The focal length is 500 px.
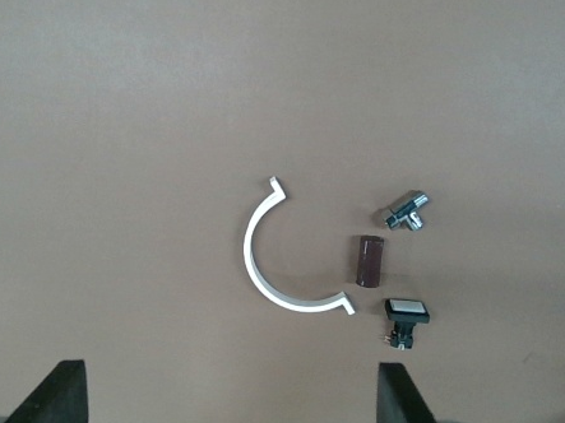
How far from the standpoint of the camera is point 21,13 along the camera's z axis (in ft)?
1.92

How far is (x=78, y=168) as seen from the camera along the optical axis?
2.037ft

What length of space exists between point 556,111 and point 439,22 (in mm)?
179

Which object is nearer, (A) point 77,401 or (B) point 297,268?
(A) point 77,401

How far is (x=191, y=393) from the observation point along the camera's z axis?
26.75 inches

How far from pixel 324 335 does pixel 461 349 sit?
181mm

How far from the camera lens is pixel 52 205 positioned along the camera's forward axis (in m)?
0.63

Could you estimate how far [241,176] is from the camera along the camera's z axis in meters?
0.62

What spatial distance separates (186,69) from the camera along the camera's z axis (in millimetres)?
596

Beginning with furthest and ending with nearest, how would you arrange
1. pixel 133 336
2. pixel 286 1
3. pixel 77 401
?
pixel 133 336 > pixel 286 1 > pixel 77 401

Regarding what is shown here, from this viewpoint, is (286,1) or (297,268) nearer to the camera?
(286,1)

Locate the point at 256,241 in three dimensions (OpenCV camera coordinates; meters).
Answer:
(-0.033, 0.038, 0.636)

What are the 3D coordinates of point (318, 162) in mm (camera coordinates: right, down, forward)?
(44, -61, 616)

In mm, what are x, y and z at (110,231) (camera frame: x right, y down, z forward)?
(-225, 26, 636)

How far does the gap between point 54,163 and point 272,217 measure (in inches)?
11.33

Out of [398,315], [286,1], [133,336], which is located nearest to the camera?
[286,1]

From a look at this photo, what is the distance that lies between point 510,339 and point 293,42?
473mm

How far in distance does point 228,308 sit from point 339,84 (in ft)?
1.05

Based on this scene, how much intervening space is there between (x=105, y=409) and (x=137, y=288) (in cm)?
18.9

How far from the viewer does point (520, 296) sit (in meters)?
0.65

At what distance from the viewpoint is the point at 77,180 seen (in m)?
0.62

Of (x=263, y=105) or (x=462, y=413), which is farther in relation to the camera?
(x=462, y=413)

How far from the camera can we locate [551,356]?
26.15 inches
